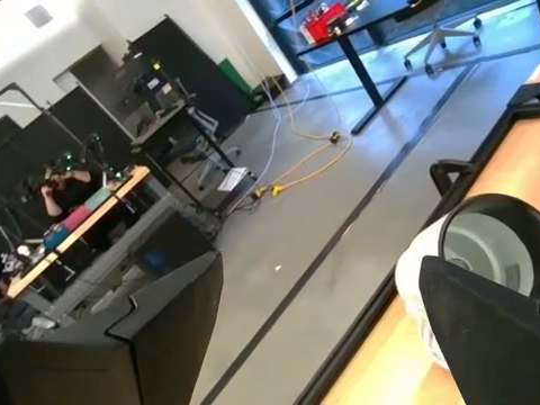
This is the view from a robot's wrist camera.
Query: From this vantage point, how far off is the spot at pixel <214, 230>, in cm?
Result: 322.2
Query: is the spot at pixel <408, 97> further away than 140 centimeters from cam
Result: Yes.
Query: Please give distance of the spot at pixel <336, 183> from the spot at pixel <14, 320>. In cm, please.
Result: 298.2
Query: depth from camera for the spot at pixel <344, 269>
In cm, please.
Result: 190.9
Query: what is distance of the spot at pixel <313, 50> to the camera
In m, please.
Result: 2.648
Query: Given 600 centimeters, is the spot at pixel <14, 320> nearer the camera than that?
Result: Yes.
